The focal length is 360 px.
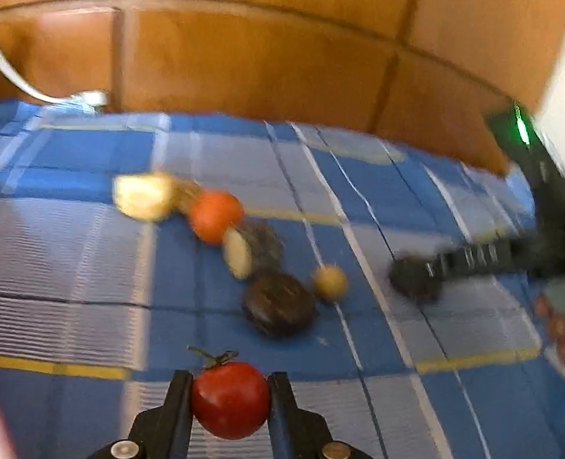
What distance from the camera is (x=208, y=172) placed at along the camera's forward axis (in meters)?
0.342

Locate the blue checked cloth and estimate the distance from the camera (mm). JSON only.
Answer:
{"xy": [91, 289], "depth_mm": 197}

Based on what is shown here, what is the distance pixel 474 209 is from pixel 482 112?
0.813ft

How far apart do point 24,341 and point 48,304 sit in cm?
3.0

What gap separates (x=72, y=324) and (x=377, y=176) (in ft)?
1.225

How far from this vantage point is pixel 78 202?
0.258 metres

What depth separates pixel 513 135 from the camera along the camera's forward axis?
174mm

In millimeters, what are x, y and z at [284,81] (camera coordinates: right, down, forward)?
(9, -212, 484)

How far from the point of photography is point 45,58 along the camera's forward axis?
36.6cm

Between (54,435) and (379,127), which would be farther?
(379,127)

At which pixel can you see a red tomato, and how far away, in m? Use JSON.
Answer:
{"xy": [231, 406], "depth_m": 0.096}

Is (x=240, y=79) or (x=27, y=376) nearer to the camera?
(x=27, y=376)

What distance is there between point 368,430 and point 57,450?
16.1 centimetres

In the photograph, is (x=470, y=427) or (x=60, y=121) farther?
(x=60, y=121)

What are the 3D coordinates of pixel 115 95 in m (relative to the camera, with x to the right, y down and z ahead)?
(-0.220, -0.193, 0.433)

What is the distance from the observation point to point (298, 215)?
1.051ft

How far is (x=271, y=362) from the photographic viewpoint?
19.4cm

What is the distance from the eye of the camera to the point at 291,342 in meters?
0.209

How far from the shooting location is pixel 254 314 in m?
0.198
